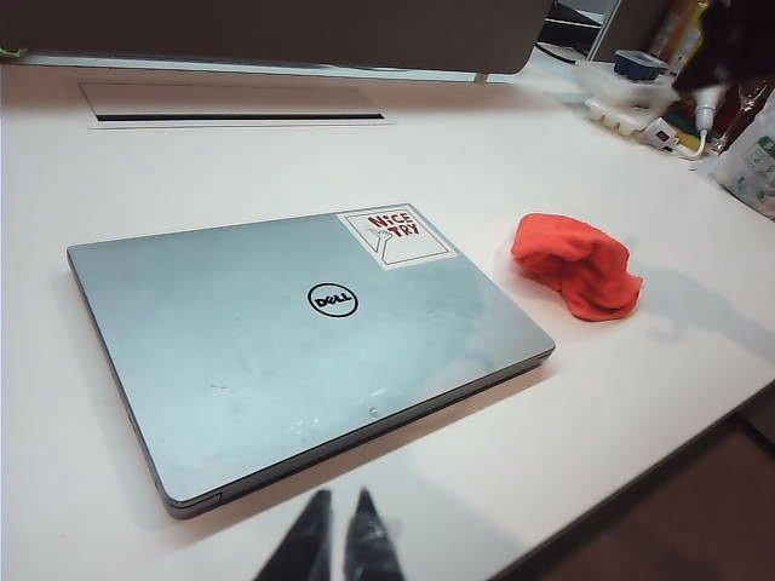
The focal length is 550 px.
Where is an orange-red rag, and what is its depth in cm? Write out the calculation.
Position in the image: (578, 262)
Endpoints: (518, 224), (635, 305)
Size in the image = sqrt((635 - 518)^2 + (305 - 224)^2) = 142 px
Physical size ≈ 14.9 cm
Depth = focal length * physical size / size in the image = 550 * 14.9 / 142 = 57.7 cm
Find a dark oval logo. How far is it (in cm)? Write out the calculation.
Position in the image: (333, 299)
Endpoints: (308, 300), (357, 300)
Size in the image = 357 - 308 = 49 px
Physical size ≈ 4.0 cm
Depth = focal length * physical size / size in the image = 550 * 4.0 / 49 = 44.9 cm
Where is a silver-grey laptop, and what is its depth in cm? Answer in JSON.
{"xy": [304, 364], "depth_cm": 38.3}
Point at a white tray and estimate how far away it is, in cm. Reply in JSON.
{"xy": [624, 102], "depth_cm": 102.2}
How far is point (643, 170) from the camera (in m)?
0.927
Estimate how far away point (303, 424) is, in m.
0.346
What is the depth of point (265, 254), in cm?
46.3
